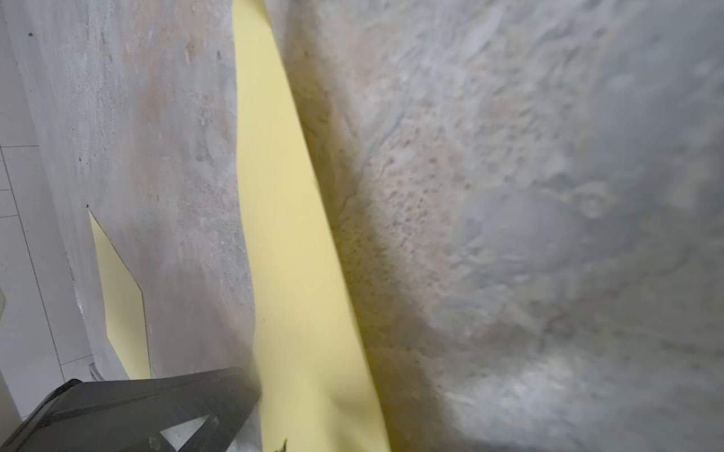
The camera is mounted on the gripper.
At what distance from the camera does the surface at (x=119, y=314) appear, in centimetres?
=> 34.8 cm
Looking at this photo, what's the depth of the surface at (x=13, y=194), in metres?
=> 0.591 m
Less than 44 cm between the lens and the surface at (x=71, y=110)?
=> yes
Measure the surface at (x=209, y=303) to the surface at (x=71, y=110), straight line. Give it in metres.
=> 0.269 m
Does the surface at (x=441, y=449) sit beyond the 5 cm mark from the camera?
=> yes
